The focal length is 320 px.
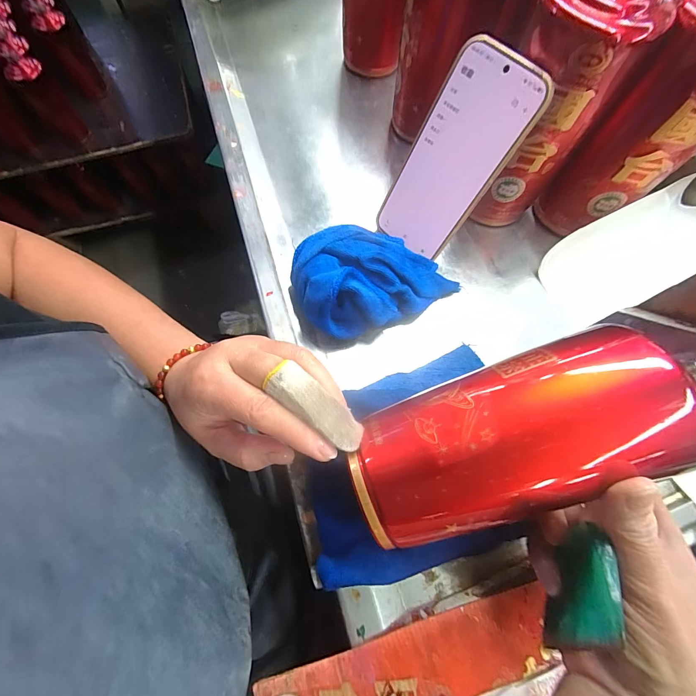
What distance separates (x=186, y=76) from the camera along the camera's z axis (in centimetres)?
101.0

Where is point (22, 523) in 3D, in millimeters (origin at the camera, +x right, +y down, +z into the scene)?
(-140, 76, 137)

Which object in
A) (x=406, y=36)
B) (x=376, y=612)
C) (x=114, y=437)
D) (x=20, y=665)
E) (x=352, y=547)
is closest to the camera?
(x=20, y=665)

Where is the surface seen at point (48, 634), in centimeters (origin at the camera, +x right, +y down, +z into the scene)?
(-11.8, 11.3, 12.6)

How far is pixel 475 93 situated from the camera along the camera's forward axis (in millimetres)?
240

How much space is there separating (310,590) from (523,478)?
26.0 centimetres

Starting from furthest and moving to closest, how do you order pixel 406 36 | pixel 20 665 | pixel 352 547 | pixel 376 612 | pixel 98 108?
1. pixel 98 108
2. pixel 406 36
3. pixel 376 612
4. pixel 352 547
5. pixel 20 665

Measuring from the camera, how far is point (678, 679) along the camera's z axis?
14.1 centimetres

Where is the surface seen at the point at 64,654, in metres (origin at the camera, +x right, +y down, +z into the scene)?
(-0.111, 0.120, 0.125)

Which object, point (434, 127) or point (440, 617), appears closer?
point (440, 617)

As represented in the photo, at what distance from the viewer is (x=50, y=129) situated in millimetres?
830

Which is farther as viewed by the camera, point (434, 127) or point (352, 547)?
point (434, 127)

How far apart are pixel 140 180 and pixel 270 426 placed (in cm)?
114.4

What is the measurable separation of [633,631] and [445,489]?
103 millimetres

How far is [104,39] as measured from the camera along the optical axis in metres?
1.053

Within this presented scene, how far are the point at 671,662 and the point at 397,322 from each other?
0.817 ft

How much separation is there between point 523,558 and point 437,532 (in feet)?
0.401

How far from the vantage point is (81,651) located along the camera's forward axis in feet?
0.423

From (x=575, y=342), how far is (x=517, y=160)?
0.569ft

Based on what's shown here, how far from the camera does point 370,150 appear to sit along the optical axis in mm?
383

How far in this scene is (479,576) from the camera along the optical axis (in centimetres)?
24.0

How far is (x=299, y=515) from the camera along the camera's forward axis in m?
0.235
